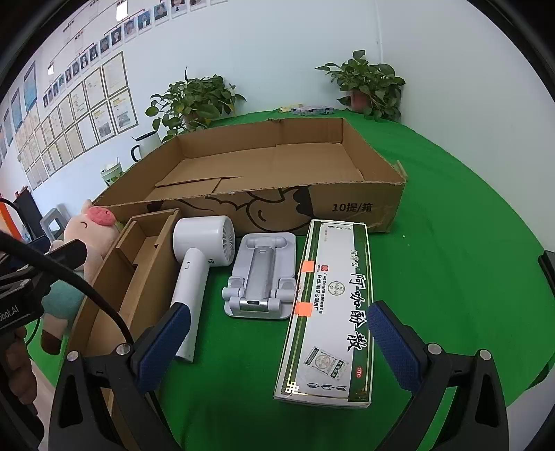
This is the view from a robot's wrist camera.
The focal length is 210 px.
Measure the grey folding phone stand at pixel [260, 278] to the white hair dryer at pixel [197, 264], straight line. 5.8 centimeters
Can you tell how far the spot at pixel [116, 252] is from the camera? 18.7 centimeters
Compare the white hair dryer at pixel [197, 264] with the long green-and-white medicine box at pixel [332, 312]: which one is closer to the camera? the long green-and-white medicine box
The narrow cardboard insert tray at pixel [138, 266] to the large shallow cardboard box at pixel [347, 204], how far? 24.4 centimeters
